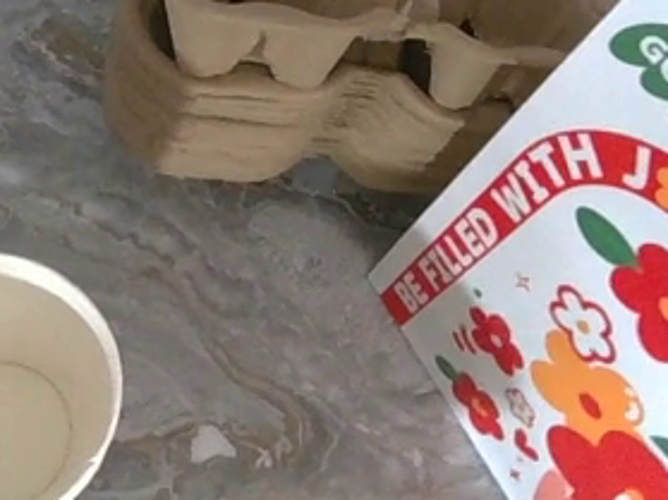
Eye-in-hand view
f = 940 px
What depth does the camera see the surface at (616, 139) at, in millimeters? 307 millimeters
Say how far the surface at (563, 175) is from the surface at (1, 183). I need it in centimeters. 28.6 centimeters
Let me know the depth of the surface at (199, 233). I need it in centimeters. 49.2 centimeters
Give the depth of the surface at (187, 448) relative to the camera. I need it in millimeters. 453 millimeters
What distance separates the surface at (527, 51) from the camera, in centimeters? 37.7 centimeters
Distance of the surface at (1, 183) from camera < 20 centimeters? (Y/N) N
